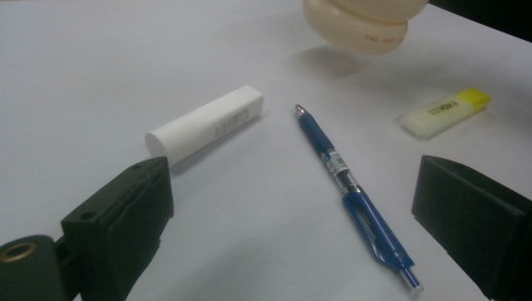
Operator: What distance separates the cup at (360, 24) from the blue pen at (350, 188)? In centimetres, please.
Robot: 13.8 centimetres
Operator: So how far away from us is the white cylinder in this picture? In centimetres, please.
Robot: 17.7 centimetres
Operator: Is the breadth of the white cylinder smaller than 4 centimetres? (yes/no)
Robot: yes
Operator: Which of the two, the yellow highlighter or the blue pen, is further from the camera?
Robot: the yellow highlighter
